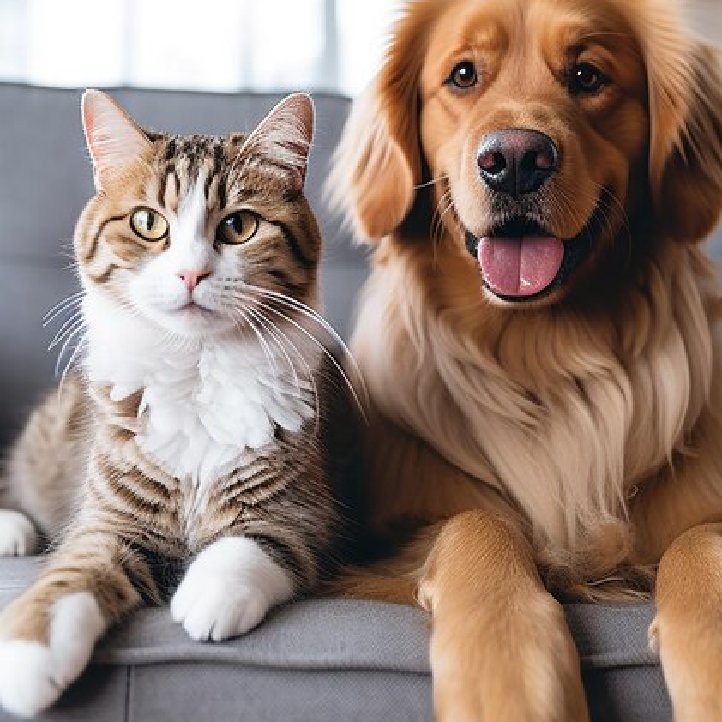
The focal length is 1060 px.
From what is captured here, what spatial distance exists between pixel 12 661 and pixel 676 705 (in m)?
0.51

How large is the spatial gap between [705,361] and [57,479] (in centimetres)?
79

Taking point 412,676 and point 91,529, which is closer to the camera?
point 412,676

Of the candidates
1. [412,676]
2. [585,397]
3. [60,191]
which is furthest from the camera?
[60,191]

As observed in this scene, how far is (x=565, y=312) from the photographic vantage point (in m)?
1.19

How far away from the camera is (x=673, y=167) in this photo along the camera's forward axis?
1188mm

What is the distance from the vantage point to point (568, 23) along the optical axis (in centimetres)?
112

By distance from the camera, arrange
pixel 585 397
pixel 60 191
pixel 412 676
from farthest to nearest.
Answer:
pixel 60 191, pixel 585 397, pixel 412 676

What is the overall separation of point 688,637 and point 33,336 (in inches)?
43.6

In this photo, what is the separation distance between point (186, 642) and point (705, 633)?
418 millimetres

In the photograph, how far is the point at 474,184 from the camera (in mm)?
1076

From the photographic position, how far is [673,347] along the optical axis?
120 cm

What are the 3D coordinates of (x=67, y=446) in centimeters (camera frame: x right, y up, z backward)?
(-35, -10, -128)

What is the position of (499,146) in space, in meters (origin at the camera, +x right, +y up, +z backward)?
(0.14, 0.21, -1.04)

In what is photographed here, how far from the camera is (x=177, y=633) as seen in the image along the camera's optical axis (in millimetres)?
885

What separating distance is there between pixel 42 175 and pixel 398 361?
28.3 inches

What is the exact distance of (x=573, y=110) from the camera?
1117mm

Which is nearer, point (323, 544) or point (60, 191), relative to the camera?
point (323, 544)

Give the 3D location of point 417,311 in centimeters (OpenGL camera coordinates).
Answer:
(7, 6, -125)

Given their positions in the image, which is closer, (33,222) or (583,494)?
(583,494)

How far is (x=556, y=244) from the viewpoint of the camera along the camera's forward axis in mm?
1093

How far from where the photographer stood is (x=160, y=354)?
1025 millimetres

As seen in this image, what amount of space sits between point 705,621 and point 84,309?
648 mm
